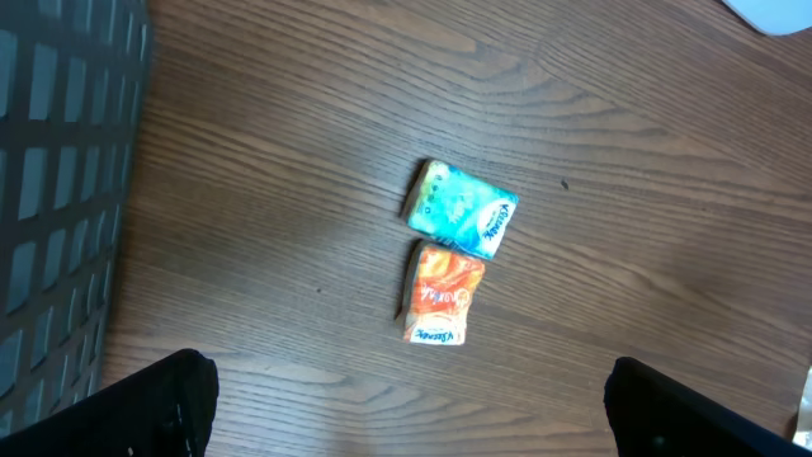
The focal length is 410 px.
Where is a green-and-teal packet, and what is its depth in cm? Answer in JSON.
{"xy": [458, 210], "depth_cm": 30.1}
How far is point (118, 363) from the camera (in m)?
0.306
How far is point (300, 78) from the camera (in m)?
0.291
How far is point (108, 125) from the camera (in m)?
0.213
